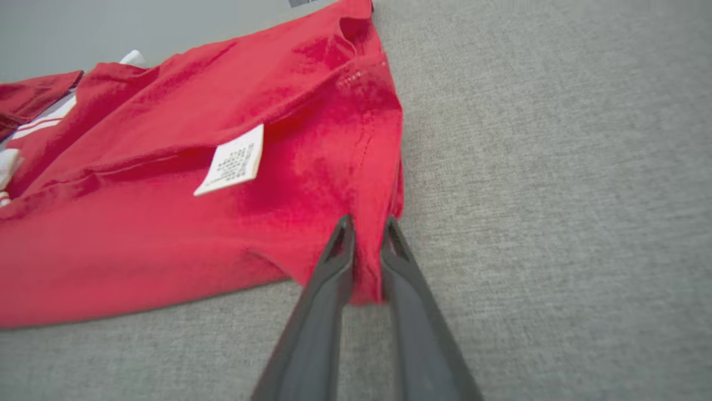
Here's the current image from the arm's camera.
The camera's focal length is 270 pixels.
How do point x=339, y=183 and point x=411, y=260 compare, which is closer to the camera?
point x=411, y=260
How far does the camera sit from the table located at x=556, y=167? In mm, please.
105 millimetres
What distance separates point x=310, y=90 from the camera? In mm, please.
138 millimetres
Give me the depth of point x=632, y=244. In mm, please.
86 millimetres
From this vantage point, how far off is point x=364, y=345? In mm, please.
92 millimetres
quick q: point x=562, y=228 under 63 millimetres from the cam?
no
